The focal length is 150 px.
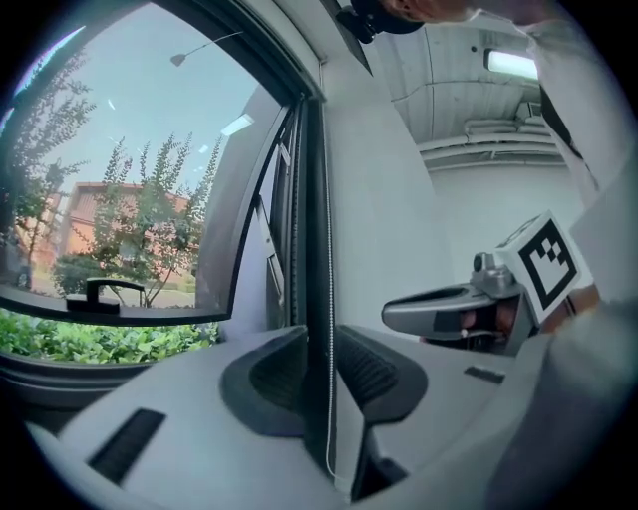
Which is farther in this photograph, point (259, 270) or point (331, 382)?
point (259, 270)

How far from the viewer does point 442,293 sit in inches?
5.04

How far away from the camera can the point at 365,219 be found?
0.306 metres

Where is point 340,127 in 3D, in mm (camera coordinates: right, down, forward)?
(63, -398, 385)

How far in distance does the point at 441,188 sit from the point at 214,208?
231.5 cm

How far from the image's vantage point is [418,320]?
118 millimetres

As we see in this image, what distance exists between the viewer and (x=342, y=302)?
0.299 m

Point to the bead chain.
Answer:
[331,319]

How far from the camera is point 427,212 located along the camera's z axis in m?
0.245

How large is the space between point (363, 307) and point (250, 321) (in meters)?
0.309

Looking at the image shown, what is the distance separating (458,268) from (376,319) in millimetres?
1755

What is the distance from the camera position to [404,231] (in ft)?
0.863

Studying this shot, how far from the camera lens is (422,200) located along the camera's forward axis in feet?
0.826

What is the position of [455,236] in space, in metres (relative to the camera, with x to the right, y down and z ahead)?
(1.563, -0.202, 1.392)

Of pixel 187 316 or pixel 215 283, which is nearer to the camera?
pixel 187 316

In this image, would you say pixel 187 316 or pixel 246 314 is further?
pixel 246 314

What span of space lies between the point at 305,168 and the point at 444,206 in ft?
6.521

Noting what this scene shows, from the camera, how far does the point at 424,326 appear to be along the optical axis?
11.3 cm
